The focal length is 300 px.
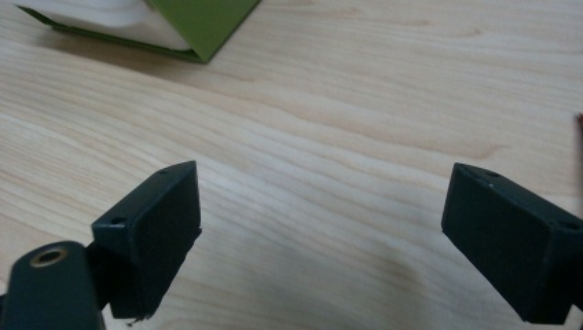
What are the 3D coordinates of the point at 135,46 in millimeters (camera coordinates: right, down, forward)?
(-105, -80, 199)

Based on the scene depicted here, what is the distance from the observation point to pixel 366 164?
14.1cm

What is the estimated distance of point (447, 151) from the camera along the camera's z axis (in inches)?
5.62

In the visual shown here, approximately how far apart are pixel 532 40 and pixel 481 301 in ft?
0.572

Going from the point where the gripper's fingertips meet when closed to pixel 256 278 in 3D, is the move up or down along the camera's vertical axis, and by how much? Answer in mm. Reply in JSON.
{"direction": "down", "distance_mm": 37}

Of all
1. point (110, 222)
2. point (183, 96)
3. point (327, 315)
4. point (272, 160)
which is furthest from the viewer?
point (183, 96)

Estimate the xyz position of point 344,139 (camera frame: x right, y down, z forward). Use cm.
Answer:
(2.7, -1.3, 14.9)

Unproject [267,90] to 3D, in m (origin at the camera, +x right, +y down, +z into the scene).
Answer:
(-0.014, -0.043, 0.173)

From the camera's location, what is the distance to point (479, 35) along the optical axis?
194 mm

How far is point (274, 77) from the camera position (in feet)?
0.586

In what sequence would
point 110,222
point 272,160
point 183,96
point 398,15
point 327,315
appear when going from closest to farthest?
point 110,222
point 327,315
point 272,160
point 183,96
point 398,15

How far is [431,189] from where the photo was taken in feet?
0.432

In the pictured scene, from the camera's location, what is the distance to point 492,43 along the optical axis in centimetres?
18.9

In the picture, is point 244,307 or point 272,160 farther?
point 272,160

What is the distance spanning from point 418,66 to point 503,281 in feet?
0.462

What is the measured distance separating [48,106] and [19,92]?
27mm

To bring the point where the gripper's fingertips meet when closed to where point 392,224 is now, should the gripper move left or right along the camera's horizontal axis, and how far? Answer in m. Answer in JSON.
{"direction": "right", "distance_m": 0.033}

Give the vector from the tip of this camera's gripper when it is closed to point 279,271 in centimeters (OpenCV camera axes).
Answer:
(-1.3, 3.5, 0.2)

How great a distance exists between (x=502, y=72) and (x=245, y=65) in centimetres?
15.3

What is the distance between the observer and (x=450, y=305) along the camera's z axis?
4.15 inches

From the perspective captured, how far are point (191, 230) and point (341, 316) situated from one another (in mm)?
61

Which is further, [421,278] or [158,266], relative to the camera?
[421,278]

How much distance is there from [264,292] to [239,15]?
17.8 centimetres

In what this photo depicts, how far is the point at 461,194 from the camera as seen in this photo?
0.085 m

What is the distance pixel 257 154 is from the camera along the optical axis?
0.147m

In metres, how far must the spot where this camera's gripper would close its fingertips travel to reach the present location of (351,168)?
0.034

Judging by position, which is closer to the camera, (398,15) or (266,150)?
(266,150)
